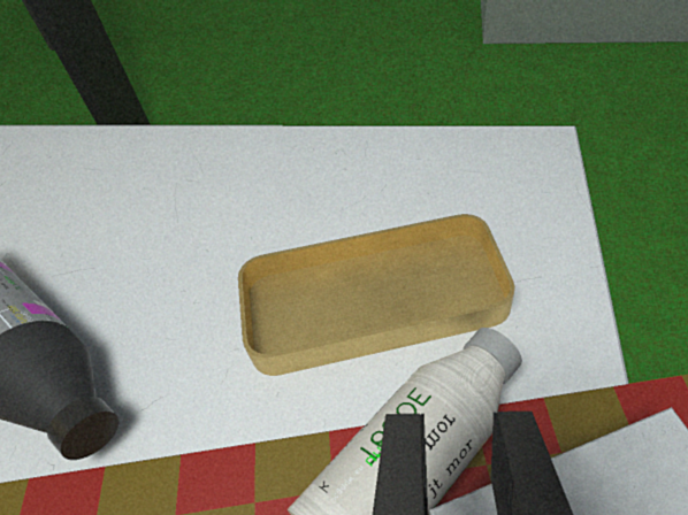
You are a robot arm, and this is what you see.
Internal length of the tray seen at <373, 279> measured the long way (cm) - 16.1 centimeters
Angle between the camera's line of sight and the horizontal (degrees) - 50°
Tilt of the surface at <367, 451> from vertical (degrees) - 68°
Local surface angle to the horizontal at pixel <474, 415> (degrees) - 43°
